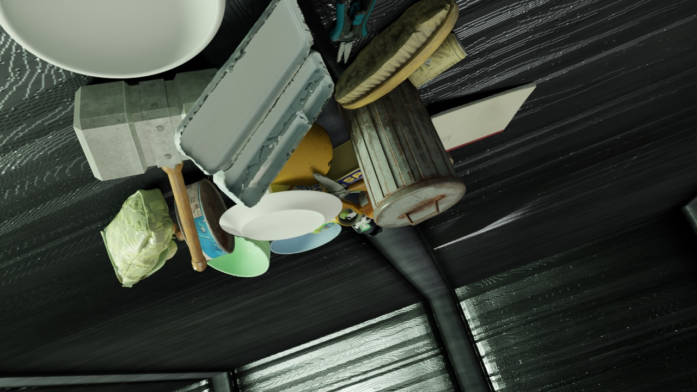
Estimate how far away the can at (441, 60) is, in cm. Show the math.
Edges: (415, 86), (460, 42)
Real size ~ 8.6 cm
Apparent size = sqrt((460 - 415)**2 + (86 - 42)**2) = 63 px
Focal length ~ 500 px
Distance from the camera = focal length * real size / apparent size = 500 * 8.6 / 63 = 68.3 cm
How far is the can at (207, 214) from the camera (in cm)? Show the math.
Edges: (201, 179), (221, 255)
Real size ~ 12.9 cm
Apparent size = sqrt((221 - 201)**2 + (255 - 179)**2) = 79 px
Distance from the camera = focal length * real size / apparent size = 500 * 12.9 / 79 = 81.6 cm
